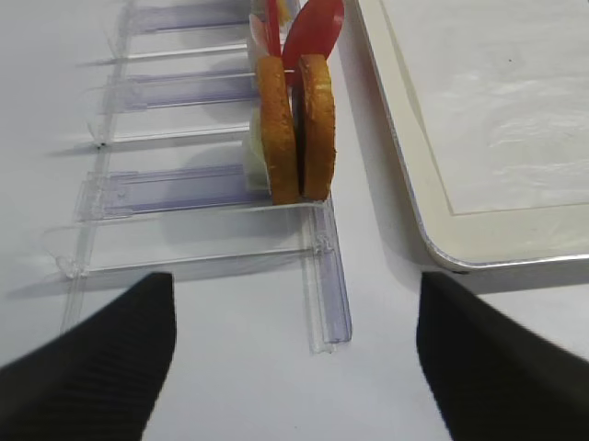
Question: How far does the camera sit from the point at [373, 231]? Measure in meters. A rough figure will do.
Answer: 0.32 meters

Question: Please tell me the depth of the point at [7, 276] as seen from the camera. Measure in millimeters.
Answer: 314 millimeters

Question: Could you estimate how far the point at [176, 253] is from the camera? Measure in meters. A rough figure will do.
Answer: 0.32 meters

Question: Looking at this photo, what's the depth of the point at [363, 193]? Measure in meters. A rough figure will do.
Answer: 0.34 meters

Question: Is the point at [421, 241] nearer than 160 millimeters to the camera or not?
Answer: nope

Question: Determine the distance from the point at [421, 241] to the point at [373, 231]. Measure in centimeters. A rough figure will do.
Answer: 3 centimeters

